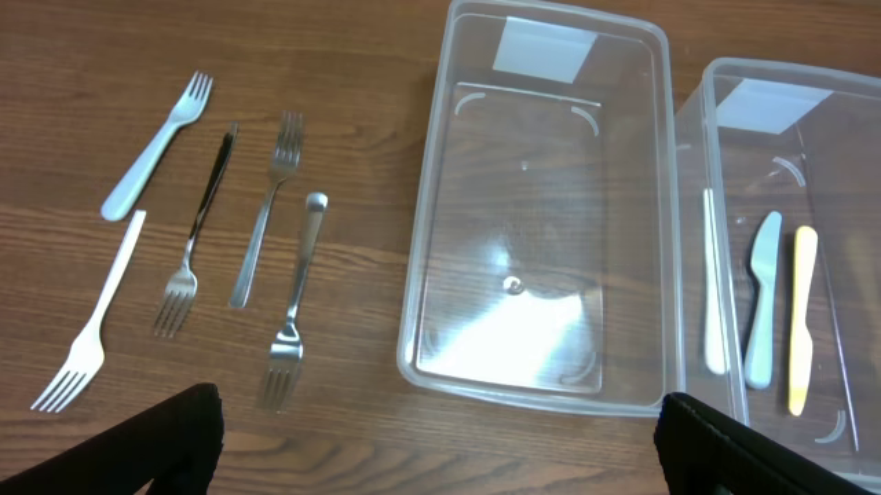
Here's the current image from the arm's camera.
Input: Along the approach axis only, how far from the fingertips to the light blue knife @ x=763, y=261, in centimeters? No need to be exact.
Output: About 29 cm, forward only.
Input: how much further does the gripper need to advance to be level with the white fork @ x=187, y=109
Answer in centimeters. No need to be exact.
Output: 36 cm forward.
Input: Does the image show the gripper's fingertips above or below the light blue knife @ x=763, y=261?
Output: In the image, the gripper's fingertips are below the light blue knife @ x=763, y=261.
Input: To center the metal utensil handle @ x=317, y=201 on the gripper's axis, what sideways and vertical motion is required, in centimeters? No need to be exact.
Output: It's 11 cm left and 7 cm down in the gripper's frame.
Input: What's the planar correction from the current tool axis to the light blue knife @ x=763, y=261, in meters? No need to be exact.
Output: The in-plane displacement from the gripper axis to the light blue knife @ x=763, y=261 amounts to 0.30 m right and 0.12 m down.
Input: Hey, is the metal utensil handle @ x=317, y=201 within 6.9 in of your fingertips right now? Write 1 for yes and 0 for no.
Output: 0
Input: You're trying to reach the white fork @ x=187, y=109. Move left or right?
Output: The answer is left.
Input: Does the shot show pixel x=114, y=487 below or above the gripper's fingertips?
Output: In the shot, pixel x=114, y=487 is below the gripper's fingertips.
